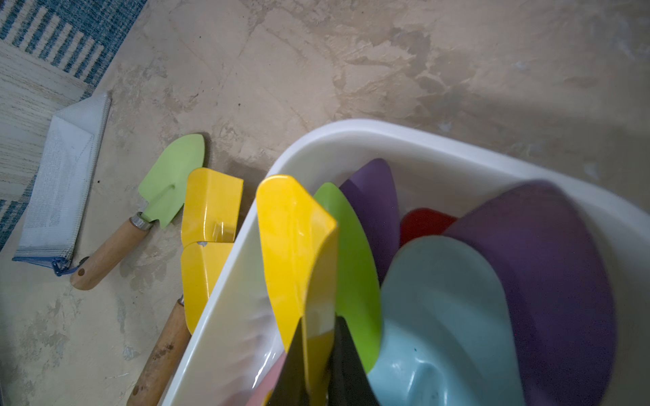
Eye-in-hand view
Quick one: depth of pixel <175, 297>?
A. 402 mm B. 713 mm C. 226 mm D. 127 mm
C
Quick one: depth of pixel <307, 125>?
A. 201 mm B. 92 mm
A
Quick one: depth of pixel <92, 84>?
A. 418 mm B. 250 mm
A
